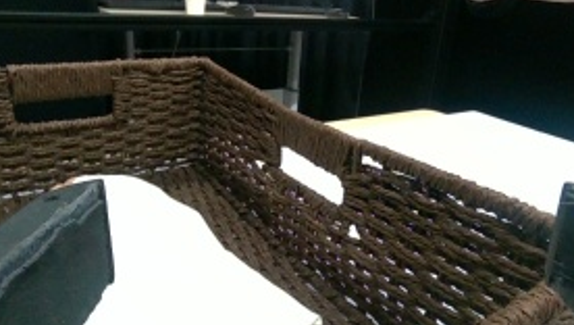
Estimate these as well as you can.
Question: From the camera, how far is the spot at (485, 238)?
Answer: 22.0 centimetres

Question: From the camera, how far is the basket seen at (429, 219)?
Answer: 24.7 centimetres

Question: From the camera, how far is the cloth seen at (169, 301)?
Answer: 27.4 centimetres

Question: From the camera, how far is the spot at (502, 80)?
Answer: 113.5 centimetres

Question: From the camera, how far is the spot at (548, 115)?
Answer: 104.1 centimetres

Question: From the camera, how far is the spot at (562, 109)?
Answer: 101.1 centimetres

